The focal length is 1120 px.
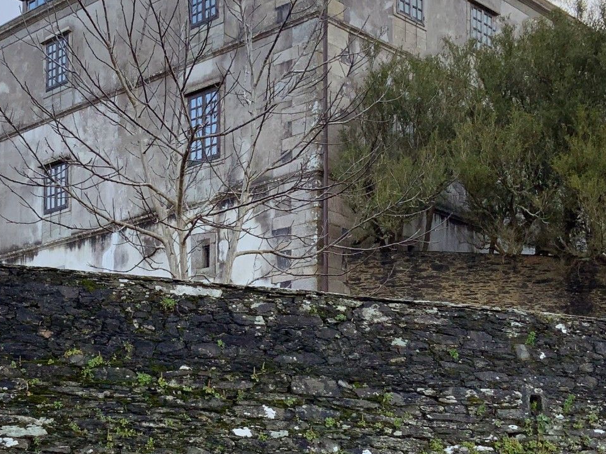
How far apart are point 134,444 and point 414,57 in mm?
11885

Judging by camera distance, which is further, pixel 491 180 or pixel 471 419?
pixel 491 180

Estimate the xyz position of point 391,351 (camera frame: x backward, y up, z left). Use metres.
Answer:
(-8.73, -0.94, -0.66)

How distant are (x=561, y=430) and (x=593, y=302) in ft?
28.7

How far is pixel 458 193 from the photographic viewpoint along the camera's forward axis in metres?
18.9

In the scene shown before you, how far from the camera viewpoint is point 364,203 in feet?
56.2

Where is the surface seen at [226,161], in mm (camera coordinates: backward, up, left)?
(-17940, 1043, 1219)

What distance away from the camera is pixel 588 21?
1924 centimetres

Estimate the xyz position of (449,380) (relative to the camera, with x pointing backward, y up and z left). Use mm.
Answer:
(-8880, -1177, -1116)

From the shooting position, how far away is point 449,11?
2045 cm

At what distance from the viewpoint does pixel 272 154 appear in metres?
17.7

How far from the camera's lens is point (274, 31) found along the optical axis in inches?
698

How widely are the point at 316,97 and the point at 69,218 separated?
6.05 metres

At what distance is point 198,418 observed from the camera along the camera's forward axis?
777 cm

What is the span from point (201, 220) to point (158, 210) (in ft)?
3.07

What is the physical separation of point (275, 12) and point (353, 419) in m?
10.7

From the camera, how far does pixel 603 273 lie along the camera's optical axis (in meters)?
17.7

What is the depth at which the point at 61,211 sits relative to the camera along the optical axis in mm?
21124

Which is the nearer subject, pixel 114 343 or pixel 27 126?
pixel 114 343

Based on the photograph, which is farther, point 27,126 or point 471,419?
point 27,126

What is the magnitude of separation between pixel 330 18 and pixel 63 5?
6.53 metres

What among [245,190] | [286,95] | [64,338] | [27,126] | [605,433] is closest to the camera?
[64,338]

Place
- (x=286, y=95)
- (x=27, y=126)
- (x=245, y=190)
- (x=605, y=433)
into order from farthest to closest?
(x=27, y=126) → (x=286, y=95) → (x=245, y=190) → (x=605, y=433)
